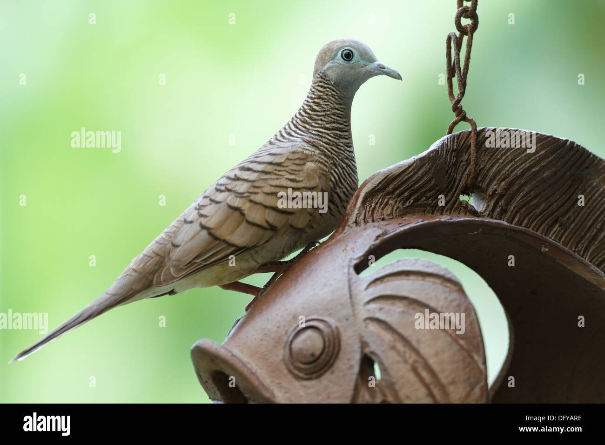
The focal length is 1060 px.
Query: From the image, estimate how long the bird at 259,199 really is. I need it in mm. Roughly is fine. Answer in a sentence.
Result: It measures roughly 200 mm.
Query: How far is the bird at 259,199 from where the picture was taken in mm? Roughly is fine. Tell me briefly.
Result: Roughly 432 mm.
